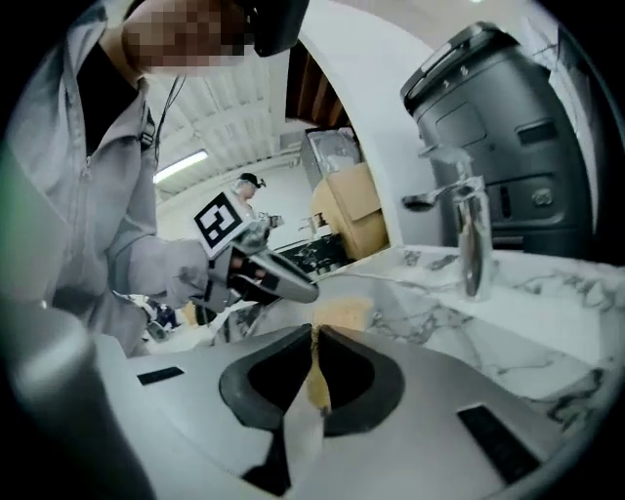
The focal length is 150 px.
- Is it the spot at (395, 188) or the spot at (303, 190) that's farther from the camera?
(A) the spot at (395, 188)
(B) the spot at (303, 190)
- B
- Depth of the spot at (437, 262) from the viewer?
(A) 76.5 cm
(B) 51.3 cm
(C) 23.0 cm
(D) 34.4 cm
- C
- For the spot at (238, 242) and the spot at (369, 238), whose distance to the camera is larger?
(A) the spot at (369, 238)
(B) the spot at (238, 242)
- A
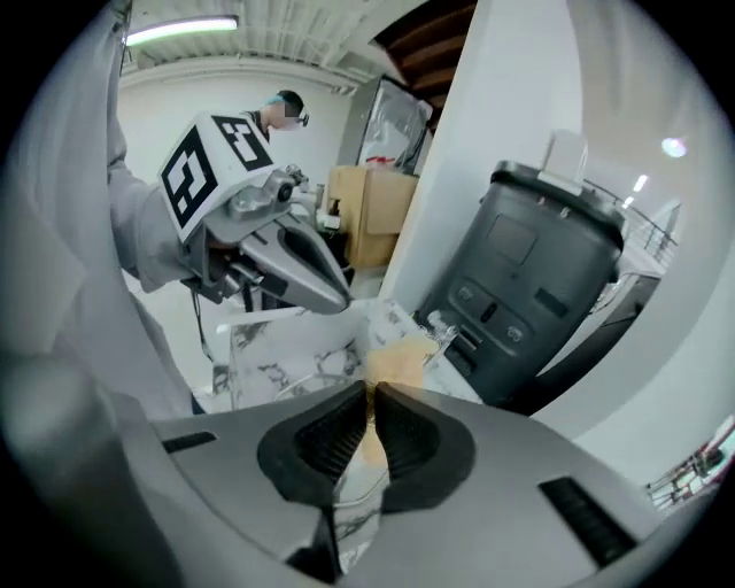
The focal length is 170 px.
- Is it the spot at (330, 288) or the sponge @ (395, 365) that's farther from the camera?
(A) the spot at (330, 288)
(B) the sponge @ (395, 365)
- A
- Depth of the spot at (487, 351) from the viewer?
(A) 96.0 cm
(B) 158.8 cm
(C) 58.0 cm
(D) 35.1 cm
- C
